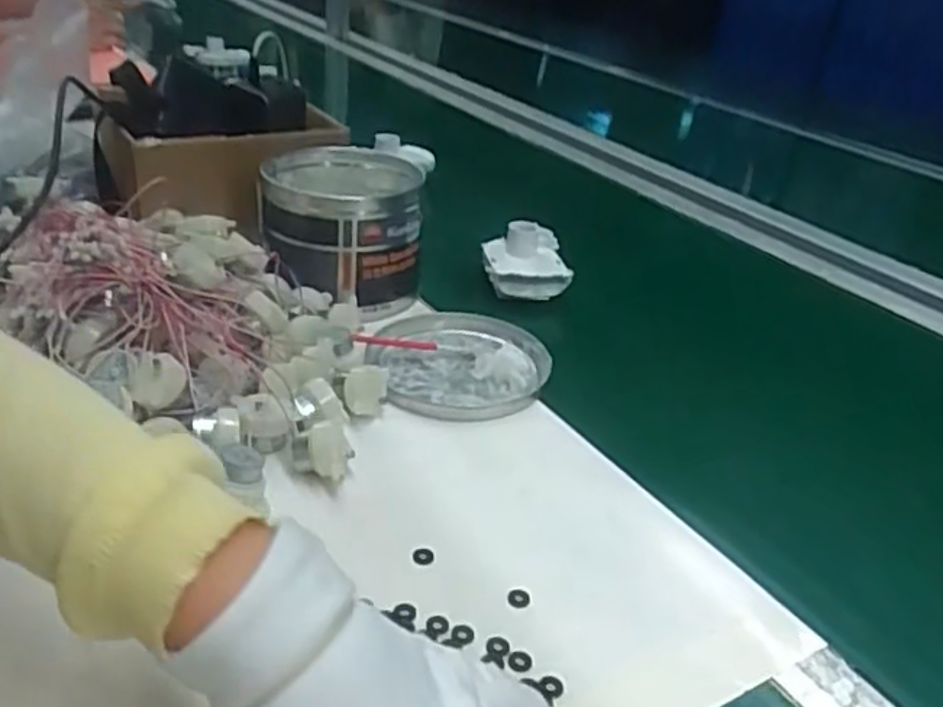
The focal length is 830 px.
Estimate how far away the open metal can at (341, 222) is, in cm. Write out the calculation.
Endpoints: (366, 147), (366, 319)
Actual size ≈ 14.2 cm
Size in pixels = 319 - 147 = 172 px
Distance from the camera = focal length × actual size / size in pixels = 830 × 14.2 / 172 = 68.5 cm
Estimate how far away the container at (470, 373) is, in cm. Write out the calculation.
Endpoints: (365, 358), (550, 376)
Actual size ≈ 13.5 cm
Size in pixels = √((550 - 365)² + (376 - 358)²) = 186 px
Distance from the camera = focal length × actual size / size in pixels = 830 × 13.5 / 186 = 60.2 cm
